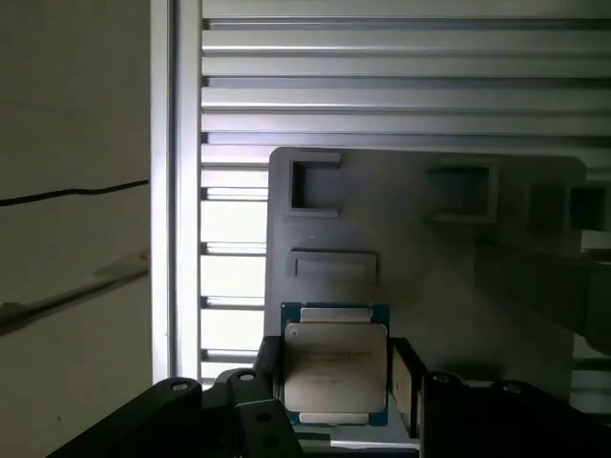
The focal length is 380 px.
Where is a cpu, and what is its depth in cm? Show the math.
Pixel: (334, 361)
Opposite edges: (334, 425), (335, 304)
Size in the image = sqrt((335 - 334)^2 + (425 - 304)^2) = 121 px
True size: about 4.9 cm
Depth = focal length * true size / size in the image = 380 * 4.9 / 121 = 15.4 cm
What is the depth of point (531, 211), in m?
0.254
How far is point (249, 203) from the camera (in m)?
0.269
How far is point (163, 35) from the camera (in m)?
0.263
